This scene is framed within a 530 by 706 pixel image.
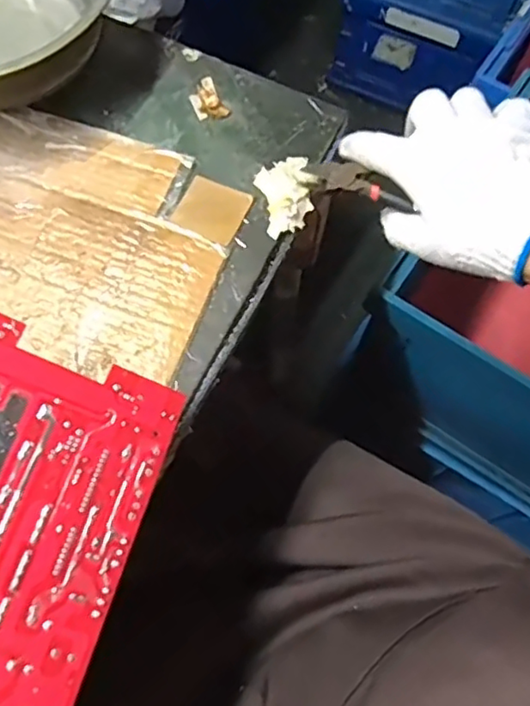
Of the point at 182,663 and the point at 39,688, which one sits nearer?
the point at 39,688

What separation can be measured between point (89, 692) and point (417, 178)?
0.418 m

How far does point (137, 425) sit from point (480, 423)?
50.1 centimetres

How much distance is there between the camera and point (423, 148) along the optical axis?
38.2 cm

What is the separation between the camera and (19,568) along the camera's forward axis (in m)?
0.284

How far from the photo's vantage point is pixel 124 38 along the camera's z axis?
46.6 centimetres

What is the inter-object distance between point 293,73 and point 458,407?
1075mm

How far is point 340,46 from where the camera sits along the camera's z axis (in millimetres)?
1357

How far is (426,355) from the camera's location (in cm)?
64.0

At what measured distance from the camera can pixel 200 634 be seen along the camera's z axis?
0.489 meters

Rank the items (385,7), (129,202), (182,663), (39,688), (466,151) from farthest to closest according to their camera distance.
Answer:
(385,7) → (182,663) → (129,202) → (466,151) → (39,688)

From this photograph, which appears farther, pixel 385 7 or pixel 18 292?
pixel 385 7

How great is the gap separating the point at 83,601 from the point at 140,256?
0.209 meters

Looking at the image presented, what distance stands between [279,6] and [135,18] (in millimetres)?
725

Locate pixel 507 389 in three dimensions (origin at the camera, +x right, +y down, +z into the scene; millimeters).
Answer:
(231, 34, 591)

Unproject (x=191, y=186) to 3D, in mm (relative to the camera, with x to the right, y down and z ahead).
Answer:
(-51, -116, 422)

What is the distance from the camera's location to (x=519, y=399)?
1.968 feet

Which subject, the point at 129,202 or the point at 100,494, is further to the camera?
the point at 129,202

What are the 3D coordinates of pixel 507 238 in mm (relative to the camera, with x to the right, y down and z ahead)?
(133, -63, 336)

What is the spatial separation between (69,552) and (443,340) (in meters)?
0.408

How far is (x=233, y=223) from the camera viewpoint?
0.414 meters

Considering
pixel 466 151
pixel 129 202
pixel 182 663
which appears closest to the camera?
pixel 466 151

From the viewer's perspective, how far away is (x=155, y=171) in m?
0.421
